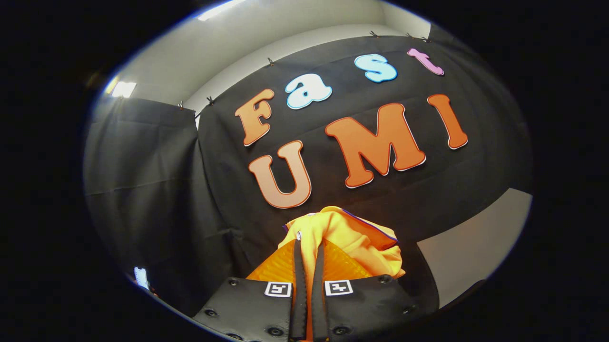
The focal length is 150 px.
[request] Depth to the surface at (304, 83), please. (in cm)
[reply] 64.4 cm
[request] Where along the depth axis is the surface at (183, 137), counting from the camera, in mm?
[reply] 691 mm
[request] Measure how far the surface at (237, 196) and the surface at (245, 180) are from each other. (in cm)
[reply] 11.4 cm
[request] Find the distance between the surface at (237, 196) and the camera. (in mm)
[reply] 759 mm
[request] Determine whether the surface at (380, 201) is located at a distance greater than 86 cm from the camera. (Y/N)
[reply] N
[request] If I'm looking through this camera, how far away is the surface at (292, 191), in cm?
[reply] 68.2 cm
